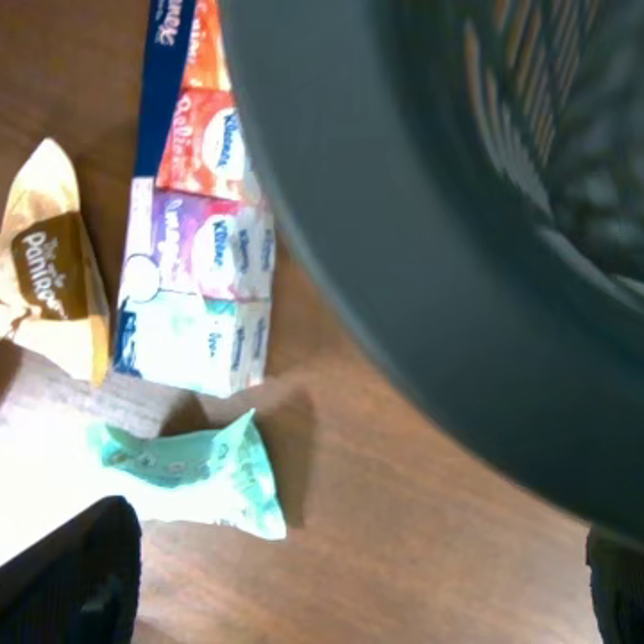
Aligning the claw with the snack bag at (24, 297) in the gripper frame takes 22.2 centimetres left and 6.8 centimetres down.
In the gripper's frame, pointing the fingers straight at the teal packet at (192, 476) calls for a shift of 11.4 centimetres left and 15.4 centimetres down.
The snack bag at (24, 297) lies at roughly 34.9 centimetres from the camera.
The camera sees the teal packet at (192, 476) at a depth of 33.4 centimetres.
